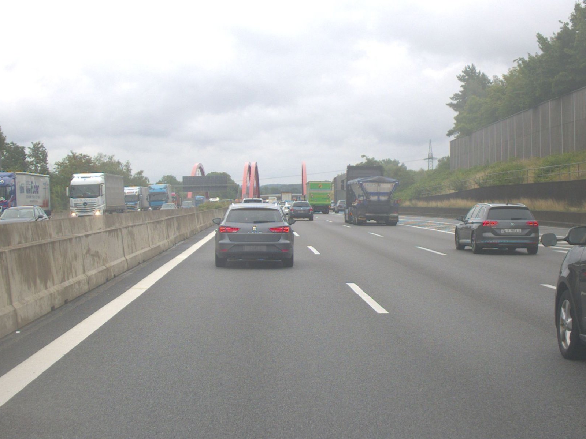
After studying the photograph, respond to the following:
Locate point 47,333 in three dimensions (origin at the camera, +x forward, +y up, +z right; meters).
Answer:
(13.76, -1.25, -2.70)

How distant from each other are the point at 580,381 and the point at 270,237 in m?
15.0

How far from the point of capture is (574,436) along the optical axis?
27.0ft

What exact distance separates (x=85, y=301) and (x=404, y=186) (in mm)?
56093

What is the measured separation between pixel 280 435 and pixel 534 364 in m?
4.51

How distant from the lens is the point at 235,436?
7.98m

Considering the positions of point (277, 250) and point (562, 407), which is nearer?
point (562, 407)

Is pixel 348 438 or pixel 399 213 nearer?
pixel 348 438

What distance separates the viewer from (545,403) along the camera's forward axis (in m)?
9.42

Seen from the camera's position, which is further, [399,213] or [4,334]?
[399,213]

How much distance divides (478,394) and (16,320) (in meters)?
5.78

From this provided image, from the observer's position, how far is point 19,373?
10735 mm

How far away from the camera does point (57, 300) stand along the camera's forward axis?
16290mm

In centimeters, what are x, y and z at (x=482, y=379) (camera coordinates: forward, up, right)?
(1078, -136, 162)

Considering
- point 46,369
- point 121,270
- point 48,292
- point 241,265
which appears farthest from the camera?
point 241,265

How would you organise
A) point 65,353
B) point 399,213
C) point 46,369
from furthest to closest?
1. point 399,213
2. point 65,353
3. point 46,369

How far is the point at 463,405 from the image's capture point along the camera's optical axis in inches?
370

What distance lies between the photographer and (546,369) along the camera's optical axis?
1148 cm

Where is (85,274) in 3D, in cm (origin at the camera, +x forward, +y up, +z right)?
(1902, -84, -315)

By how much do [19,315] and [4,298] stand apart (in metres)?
0.61

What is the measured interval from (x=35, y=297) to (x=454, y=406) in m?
7.12

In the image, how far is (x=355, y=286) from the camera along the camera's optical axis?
21.9m

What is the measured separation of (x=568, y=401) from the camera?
9773 mm
